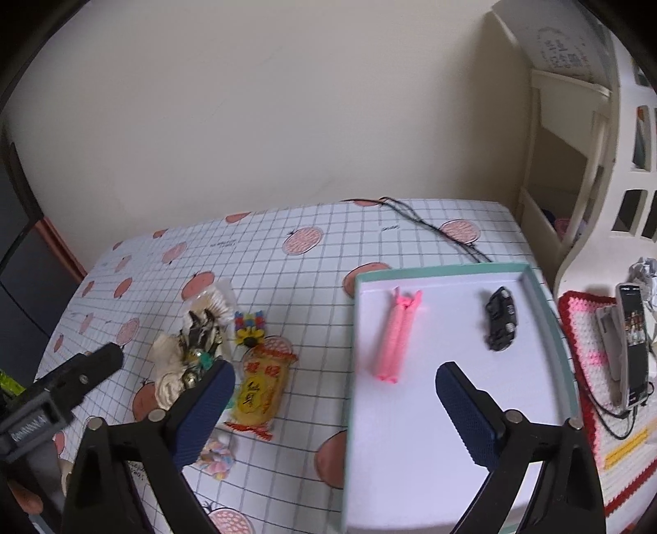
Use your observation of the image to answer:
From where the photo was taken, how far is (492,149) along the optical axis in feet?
1.234

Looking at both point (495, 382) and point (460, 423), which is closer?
point (460, 423)

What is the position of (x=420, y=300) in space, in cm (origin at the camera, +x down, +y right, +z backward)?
(1.2, 9.8, -27.2)

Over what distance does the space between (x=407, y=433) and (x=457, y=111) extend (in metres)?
0.514

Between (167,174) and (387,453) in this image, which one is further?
(167,174)

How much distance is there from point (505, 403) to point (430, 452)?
0.091m

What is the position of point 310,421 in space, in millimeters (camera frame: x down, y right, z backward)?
(132, -23, -228)

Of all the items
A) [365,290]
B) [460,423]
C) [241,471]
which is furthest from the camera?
[365,290]

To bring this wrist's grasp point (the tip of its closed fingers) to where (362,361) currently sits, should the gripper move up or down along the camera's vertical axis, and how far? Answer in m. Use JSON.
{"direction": "down", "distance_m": 0.039}

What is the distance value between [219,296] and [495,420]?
349 mm

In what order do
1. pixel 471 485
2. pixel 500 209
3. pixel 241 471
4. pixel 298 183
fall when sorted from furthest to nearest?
pixel 298 183
pixel 500 209
pixel 241 471
pixel 471 485

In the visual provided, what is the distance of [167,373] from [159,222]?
26.53 inches

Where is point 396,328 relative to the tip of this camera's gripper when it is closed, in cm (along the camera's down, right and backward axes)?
(0.3, 6.3, -12.1)

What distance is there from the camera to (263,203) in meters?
0.582

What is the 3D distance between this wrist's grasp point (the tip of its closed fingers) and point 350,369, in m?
0.138

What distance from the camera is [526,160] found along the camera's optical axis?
0.364 meters

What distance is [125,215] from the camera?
0.663 meters

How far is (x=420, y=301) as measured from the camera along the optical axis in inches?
11.32

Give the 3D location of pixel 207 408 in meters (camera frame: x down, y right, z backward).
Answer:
(0.043, -0.045, -0.076)

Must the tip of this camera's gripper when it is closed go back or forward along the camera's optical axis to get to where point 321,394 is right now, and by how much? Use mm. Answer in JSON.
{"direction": "forward", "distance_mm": 116}

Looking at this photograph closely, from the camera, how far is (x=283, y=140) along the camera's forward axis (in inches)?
17.85

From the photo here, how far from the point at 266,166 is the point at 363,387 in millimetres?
492

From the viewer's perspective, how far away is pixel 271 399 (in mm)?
230

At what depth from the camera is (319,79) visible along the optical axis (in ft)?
1.123

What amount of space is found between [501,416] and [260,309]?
0.315 meters

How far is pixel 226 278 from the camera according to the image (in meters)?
0.392
